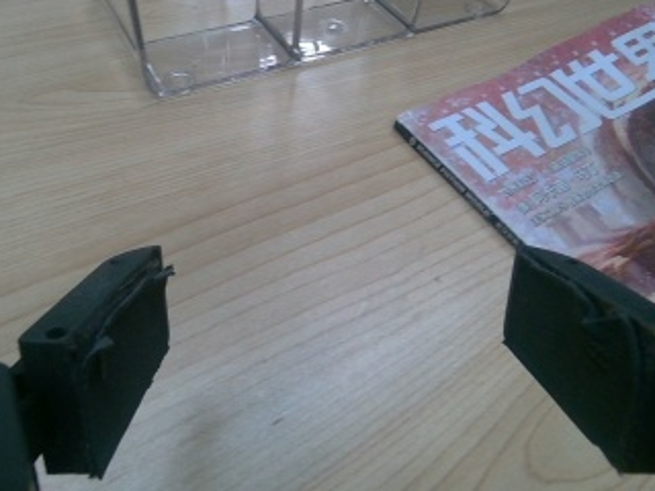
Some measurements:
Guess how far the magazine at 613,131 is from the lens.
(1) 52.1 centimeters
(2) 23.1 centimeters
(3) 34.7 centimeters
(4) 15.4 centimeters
2
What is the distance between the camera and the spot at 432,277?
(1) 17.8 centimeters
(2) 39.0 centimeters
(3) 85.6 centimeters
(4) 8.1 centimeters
1
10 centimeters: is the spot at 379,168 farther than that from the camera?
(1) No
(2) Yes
2
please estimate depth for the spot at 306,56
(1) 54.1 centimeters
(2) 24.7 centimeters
2
